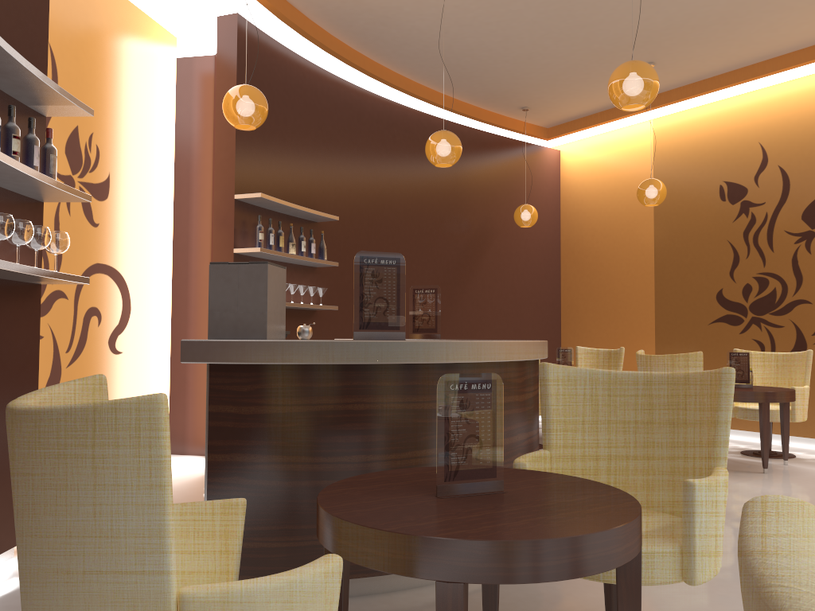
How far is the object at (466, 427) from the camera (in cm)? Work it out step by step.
Edges: (468, 375), (468, 494)
Actual span ≈ 33.4 cm
Span in pixels = 494 − 375 = 119 px
Focal length ≈ 710 px
Distance = focal length × actual span ÷ span in pixels = 710 × 33.4 ÷ 119 = 199.3 cm
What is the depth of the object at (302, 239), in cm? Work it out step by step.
Edges: (301, 226), (301, 256)
Actual span ≈ 27.1 cm
Span in pixels = 256 − 226 = 30 px
Distance = focal length × actual span ÷ span in pixels = 710 × 27.1 ÷ 30 = 641.4 cm
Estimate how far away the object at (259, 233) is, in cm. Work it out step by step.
Edges: (260, 215), (259, 247)
Actual span ≈ 27.3 cm
Span in pixels = √((260 − 259)² + (247 − 215)²) = 32 px
Distance = focal length × actual span ÷ span in pixels = 710 × 27.3 ÷ 32 = 605.7 cm
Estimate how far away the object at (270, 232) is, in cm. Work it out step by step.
Edges: (270, 218), (270, 249)
Actual span ≈ 26.5 cm
Span in pixels = 249 − 218 = 31 px
Distance = focal length × actual span ÷ span in pixels = 710 × 26.5 ÷ 31 = 606.9 cm
